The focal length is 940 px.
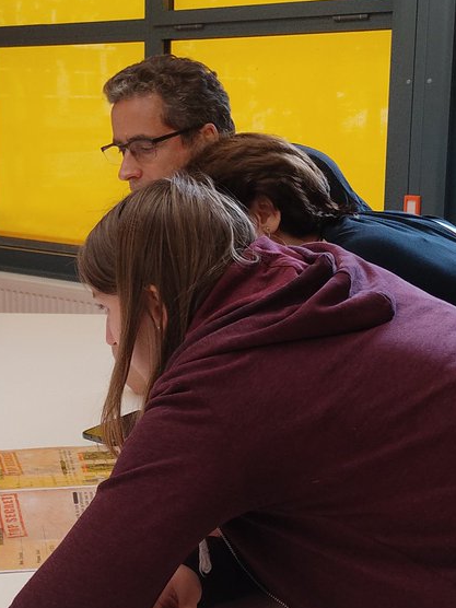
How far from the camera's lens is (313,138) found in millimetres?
3239

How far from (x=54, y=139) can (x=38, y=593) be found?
3071mm

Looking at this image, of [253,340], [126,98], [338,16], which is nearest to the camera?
[253,340]

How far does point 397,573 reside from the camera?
0.90m

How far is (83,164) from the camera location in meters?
3.70

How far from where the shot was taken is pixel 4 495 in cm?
133

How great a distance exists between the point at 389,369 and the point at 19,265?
3129 millimetres

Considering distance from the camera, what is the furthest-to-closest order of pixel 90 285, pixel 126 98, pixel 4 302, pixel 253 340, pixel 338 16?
pixel 4 302 > pixel 338 16 > pixel 126 98 > pixel 90 285 > pixel 253 340

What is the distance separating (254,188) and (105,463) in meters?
0.50

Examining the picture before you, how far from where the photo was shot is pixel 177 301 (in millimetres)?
992

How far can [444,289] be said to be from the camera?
138 centimetres

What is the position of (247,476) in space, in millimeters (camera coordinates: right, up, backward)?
(16, -151, -848)

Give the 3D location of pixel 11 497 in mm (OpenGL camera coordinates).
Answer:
(-306, -272, -1323)

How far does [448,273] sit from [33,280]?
8.17ft

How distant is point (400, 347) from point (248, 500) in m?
0.20

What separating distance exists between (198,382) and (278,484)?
0.12m

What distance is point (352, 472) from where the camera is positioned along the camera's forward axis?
870 millimetres

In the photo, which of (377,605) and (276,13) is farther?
(276,13)

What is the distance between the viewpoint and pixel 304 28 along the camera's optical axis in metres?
3.10

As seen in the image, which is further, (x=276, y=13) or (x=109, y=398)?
(x=276, y=13)

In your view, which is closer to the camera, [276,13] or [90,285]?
[90,285]

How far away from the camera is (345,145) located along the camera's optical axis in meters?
3.18

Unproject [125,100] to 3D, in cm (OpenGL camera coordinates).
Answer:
(-22, 45, -203)
